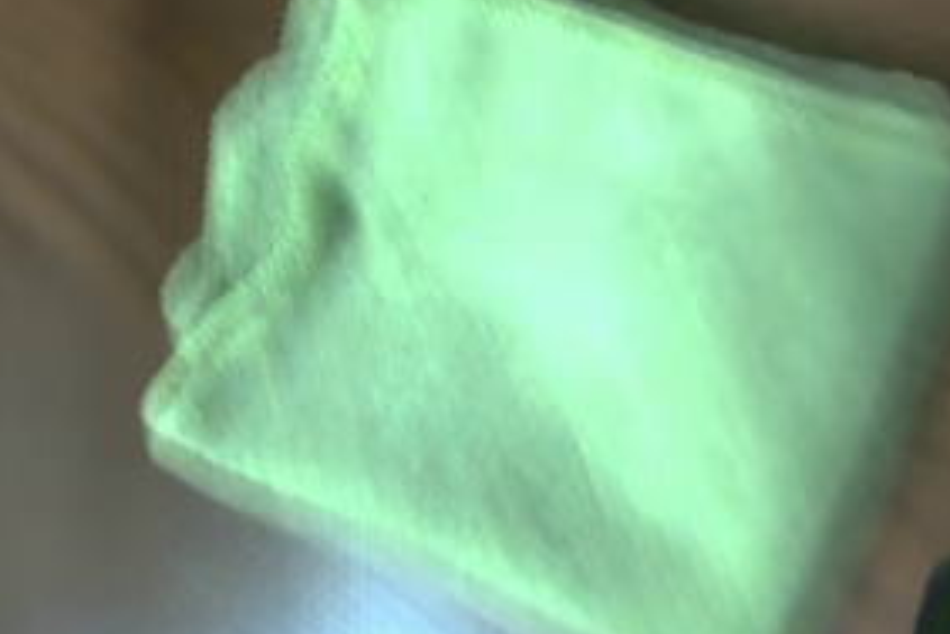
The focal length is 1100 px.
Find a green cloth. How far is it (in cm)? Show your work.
Location: (564, 284)
Edges: (212, 169), (901, 441)
Span in pixels = √((901 - 212)² + (441 - 169)²) = 741 px
Real span ≈ 15.7 cm
Distance from the camera = focal length · real span / span in pixels = 1100 · 15.7 / 741 = 23.3 cm
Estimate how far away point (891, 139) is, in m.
0.190
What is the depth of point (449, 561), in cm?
22.0
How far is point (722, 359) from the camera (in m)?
0.204
